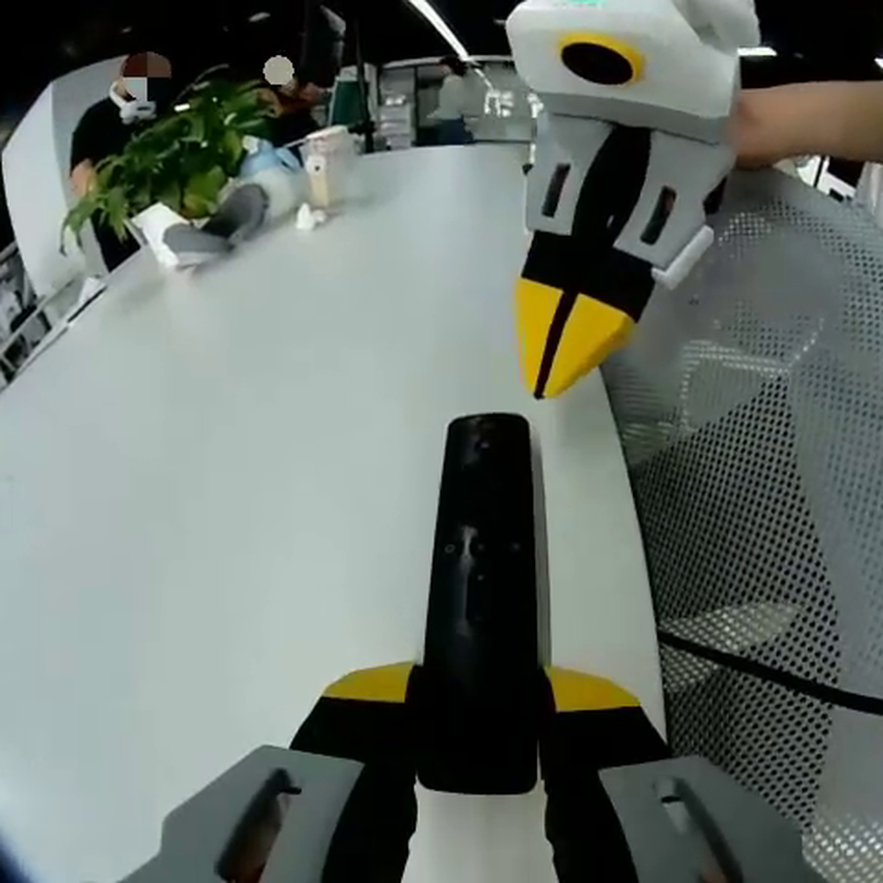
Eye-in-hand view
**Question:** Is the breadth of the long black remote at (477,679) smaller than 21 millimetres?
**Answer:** No.

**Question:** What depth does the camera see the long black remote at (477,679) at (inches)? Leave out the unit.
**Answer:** 3.9

